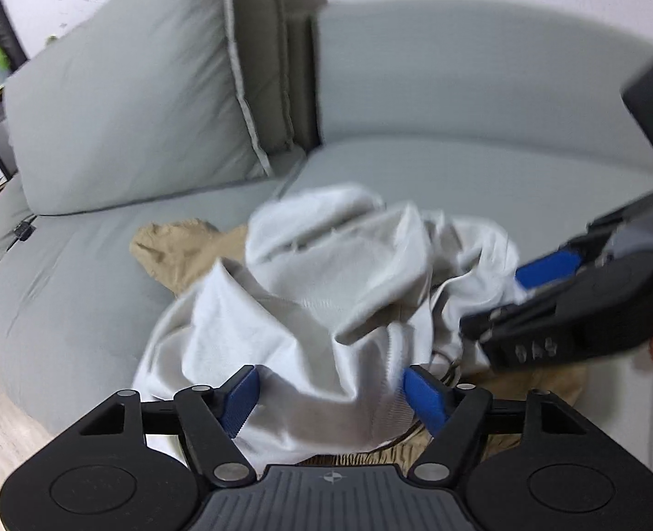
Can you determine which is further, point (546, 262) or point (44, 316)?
point (44, 316)

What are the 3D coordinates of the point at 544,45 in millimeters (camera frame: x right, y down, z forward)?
(370, -385, 406)

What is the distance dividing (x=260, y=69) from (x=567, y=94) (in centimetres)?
53.8

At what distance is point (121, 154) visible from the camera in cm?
53.3

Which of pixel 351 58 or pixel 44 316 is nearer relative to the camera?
pixel 44 316

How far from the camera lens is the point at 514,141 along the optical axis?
49.8 cm

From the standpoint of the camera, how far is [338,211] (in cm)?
22.8

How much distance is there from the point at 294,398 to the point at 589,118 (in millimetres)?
636

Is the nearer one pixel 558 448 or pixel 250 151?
pixel 558 448

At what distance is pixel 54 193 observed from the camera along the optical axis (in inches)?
26.52

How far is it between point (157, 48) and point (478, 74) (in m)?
0.531

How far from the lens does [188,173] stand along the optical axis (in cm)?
53.6

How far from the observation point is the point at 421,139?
54.1cm

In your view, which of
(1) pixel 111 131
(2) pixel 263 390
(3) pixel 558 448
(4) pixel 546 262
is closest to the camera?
(3) pixel 558 448

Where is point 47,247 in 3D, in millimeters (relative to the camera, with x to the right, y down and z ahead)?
(-663, -52, 608)

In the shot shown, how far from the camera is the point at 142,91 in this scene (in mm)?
456

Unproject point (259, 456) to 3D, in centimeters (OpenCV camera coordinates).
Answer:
(-3.0, 8.5, 13.4)

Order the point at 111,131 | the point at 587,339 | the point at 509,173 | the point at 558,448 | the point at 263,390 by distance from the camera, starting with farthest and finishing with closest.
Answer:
the point at 111,131, the point at 509,173, the point at 263,390, the point at 587,339, the point at 558,448

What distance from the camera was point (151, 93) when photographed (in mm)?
456

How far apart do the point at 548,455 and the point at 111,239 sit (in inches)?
25.76

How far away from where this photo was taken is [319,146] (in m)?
0.655

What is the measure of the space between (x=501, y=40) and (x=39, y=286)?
0.971 metres

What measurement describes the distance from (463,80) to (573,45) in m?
0.231
